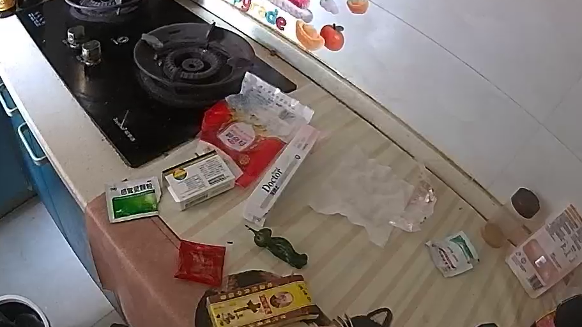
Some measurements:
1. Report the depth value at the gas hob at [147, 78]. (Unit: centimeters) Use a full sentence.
In camera coordinates, the gas hob at [147, 78] has a depth of 66 cm.
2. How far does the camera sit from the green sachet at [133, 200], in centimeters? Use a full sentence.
The estimated depth of the green sachet at [133, 200] from the camera is 53 cm.
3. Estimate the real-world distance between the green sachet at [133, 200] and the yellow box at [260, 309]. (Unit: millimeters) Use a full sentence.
The 3D distance between the green sachet at [133, 200] and the yellow box at [260, 309] comes to 247 mm.
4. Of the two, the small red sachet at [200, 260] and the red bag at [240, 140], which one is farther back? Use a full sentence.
Of the small red sachet at [200, 260] and the red bag at [240, 140], the more remote from the camera is the red bag.
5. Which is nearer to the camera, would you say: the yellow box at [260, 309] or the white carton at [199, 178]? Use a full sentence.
Comparing how far the yellow box at [260, 309] and the white carton at [199, 178] are from the camera, the nearer is the yellow box.
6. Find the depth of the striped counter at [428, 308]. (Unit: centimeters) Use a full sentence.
The depth of the striped counter at [428, 308] is 57 cm.
